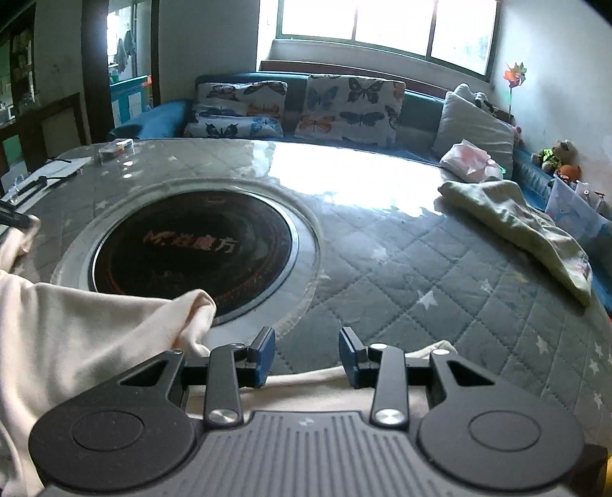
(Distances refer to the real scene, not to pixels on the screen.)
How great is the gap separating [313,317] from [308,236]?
0.366 ft

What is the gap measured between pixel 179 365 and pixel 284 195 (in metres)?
0.316

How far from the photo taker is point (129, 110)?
8.141 feet

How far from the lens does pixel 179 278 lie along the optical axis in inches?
9.85

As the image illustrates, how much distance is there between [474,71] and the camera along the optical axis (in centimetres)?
187.1

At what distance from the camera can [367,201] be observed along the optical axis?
1.242 ft

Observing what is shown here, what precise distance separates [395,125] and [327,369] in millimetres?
1711

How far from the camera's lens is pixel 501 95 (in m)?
1.734

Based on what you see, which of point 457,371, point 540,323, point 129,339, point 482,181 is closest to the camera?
point 457,371

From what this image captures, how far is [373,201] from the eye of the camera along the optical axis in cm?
38.0

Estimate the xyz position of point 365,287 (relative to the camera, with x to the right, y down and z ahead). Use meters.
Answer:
(0.054, 0.020, 0.257)

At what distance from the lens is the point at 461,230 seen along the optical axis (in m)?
0.350

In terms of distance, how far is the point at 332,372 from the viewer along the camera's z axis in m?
0.182

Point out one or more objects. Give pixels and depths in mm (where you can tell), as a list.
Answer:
- round black heater plate (191, 245): 285 mm
- small clear box (115, 147)

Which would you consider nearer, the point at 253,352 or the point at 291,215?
the point at 253,352

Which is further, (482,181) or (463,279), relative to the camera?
(482,181)

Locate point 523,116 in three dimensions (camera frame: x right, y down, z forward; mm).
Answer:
(1702, -1174, 1503)

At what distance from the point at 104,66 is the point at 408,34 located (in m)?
2.761
